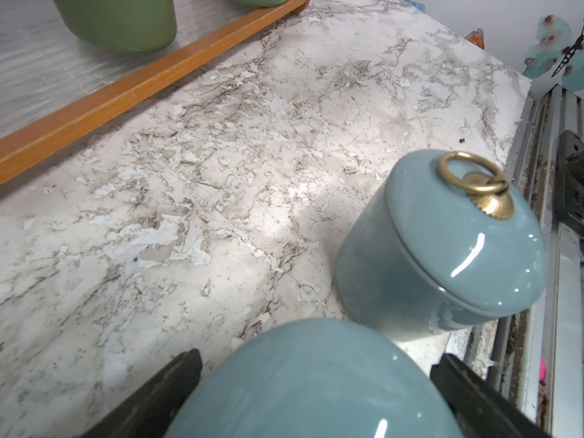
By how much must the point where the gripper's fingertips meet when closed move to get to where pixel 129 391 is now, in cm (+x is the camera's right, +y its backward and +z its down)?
(-7.9, -1.8, 1.8)

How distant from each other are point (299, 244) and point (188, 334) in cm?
7.7

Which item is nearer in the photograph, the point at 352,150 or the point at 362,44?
the point at 352,150

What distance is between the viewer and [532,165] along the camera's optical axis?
0.288m

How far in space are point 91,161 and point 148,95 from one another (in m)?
0.056

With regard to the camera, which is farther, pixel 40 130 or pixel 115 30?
pixel 115 30

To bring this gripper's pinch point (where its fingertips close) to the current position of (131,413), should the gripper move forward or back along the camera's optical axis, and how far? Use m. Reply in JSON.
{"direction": "back", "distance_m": 0.029}

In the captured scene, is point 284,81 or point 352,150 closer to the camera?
point 352,150

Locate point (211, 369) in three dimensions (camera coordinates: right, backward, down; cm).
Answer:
(-3.8, -12.1, 6.8)

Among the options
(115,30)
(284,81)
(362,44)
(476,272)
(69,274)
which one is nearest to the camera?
(476,272)

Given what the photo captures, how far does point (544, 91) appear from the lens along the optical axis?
46.0 centimetres

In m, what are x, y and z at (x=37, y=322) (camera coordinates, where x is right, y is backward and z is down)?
(-0.113, -0.120, 0.043)

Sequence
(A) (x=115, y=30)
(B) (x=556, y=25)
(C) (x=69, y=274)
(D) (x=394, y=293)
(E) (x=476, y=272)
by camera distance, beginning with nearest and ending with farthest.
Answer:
(E) (x=476, y=272) → (D) (x=394, y=293) → (C) (x=69, y=274) → (A) (x=115, y=30) → (B) (x=556, y=25)

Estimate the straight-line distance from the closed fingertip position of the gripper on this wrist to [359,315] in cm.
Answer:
4.9

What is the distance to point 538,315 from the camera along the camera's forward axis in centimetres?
16.7

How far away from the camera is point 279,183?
187mm

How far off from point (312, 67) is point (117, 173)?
22.3 centimetres

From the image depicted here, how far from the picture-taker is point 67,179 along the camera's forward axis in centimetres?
15.7

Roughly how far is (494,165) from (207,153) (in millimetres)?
174

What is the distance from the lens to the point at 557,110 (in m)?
0.375

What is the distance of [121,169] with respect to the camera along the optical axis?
0.167 m

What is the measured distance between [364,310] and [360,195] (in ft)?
0.317

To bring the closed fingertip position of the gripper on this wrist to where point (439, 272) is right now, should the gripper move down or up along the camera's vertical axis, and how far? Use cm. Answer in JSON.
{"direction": "up", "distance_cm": 3.5}

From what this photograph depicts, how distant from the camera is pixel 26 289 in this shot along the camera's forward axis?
4.95 inches

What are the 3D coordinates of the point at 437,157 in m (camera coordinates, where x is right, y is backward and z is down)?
(0.063, -0.100, -0.025)

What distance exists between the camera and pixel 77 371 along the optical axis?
0.113 meters

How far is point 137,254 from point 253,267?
0.062 meters
